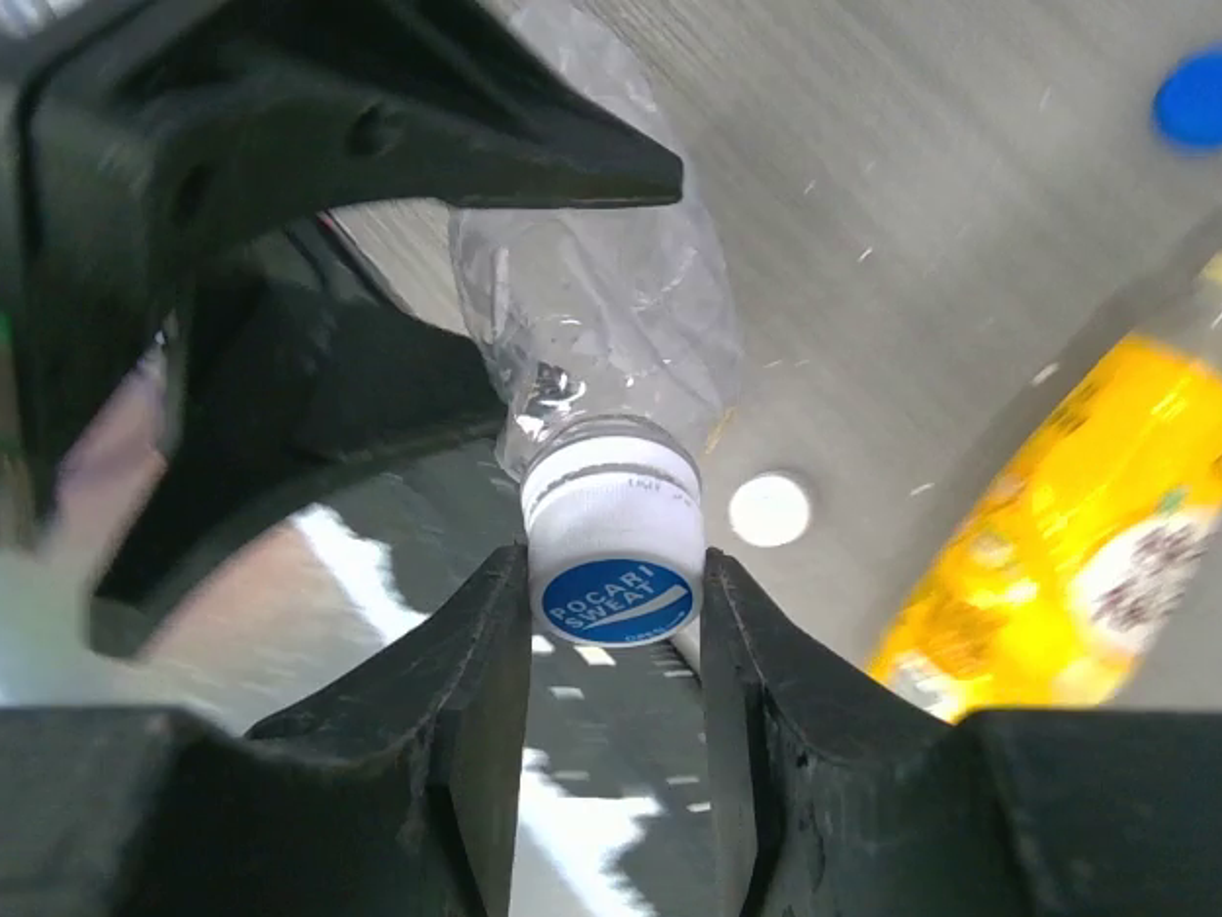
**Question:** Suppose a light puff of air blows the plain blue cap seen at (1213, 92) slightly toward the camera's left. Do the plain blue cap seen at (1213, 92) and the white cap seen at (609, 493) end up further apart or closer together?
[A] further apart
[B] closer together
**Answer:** B

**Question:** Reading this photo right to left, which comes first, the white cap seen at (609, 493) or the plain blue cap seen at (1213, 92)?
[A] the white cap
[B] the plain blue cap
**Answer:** B

